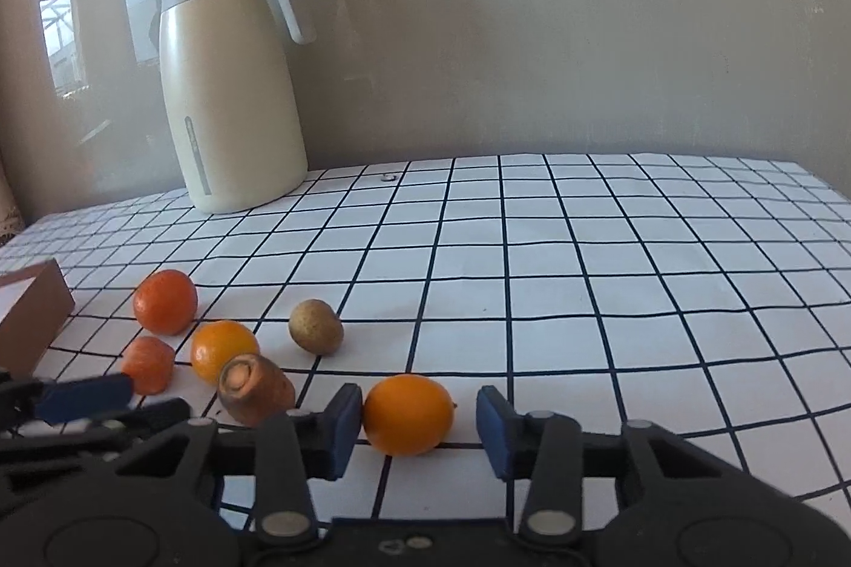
Does a 40 millimetres opening suffice to grasp the beige round fruit at (315, 326) across its width? (yes/no)

yes

What distance is there between the cream thermos jug at (227, 88) and the beige round fruit at (315, 326)?

277 millimetres

depth from camera for the cream thermos jug

358 millimetres

